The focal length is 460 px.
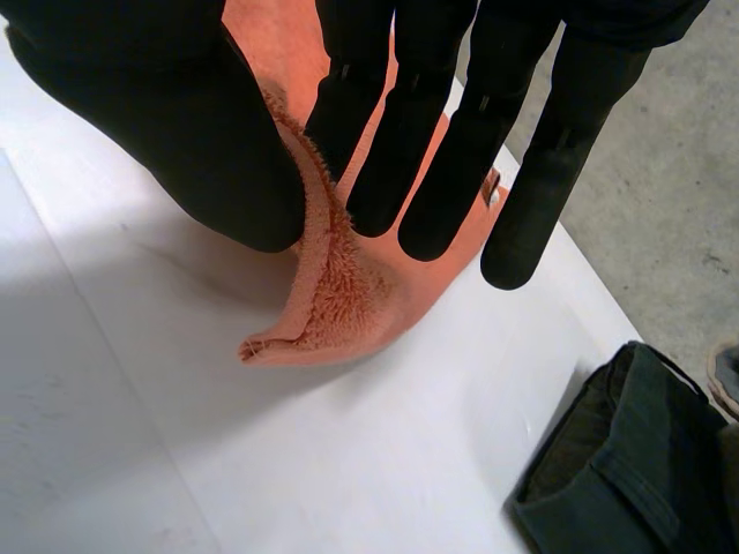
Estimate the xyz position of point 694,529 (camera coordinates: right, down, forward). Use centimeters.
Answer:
(12.8, 10.0, 17.6)

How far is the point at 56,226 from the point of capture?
136 mm

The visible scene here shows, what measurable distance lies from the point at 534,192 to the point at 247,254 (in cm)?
11.0

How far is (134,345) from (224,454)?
4.2cm

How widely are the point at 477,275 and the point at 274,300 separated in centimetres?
17.7

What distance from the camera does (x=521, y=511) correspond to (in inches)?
7.60

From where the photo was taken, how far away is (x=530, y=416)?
262 mm

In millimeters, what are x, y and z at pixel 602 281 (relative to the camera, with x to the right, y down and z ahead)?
(296, 10, 566)

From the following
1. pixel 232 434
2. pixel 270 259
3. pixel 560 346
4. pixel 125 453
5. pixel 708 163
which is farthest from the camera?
pixel 708 163

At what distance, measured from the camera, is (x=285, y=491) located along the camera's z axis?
0.141m

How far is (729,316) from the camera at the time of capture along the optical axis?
500mm

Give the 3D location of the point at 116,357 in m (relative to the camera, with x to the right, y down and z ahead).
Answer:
(-0.071, 0.024, 0.128)

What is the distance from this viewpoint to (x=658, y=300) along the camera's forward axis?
0.537 metres

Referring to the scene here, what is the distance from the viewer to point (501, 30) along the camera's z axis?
0.107 meters

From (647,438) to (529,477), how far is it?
0.058 meters

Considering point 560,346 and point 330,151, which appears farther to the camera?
point 560,346

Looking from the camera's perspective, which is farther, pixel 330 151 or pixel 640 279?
pixel 640 279

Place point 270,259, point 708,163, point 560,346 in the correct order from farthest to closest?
point 708,163, point 560,346, point 270,259

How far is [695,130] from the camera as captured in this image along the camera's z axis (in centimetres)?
47.9

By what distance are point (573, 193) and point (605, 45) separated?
511mm

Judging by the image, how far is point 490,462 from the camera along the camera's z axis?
216mm

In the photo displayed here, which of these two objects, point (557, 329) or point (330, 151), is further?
point (557, 329)

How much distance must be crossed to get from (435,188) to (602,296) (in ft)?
1.528
